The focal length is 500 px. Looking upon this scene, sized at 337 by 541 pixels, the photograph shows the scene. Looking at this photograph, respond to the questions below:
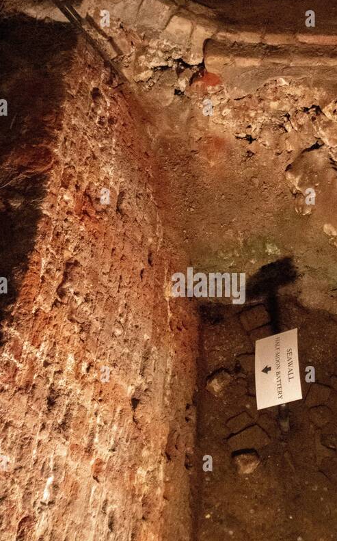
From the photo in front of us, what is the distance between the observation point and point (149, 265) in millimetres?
3503

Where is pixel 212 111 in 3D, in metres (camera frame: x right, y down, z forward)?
(0.31, -1.08, 3.53)

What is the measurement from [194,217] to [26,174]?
1.76 m

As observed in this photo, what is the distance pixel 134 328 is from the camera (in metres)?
3.13

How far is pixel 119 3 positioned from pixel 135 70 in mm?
389

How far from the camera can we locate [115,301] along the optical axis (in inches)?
115

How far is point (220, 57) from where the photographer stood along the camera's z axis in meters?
3.19

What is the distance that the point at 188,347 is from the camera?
4.02 meters

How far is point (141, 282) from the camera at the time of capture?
3.33m

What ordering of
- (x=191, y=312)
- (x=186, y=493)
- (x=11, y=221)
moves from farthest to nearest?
(x=191, y=312), (x=186, y=493), (x=11, y=221)

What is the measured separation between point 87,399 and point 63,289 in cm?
58

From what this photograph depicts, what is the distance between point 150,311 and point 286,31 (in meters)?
1.95

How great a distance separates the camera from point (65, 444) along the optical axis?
2334 mm

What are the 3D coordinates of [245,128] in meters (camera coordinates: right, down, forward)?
(0.54, -0.99, 3.60)

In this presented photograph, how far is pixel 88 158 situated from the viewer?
2850mm

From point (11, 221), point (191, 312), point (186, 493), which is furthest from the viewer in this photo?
point (191, 312)

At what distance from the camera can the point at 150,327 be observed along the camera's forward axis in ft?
11.1

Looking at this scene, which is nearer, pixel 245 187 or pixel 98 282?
pixel 98 282

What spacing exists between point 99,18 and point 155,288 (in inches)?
66.2

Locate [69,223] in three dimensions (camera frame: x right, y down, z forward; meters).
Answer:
(-0.49, -0.23, 2.56)

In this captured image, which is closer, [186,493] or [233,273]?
[186,493]

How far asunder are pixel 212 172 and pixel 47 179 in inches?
66.9

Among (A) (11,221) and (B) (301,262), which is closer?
(A) (11,221)
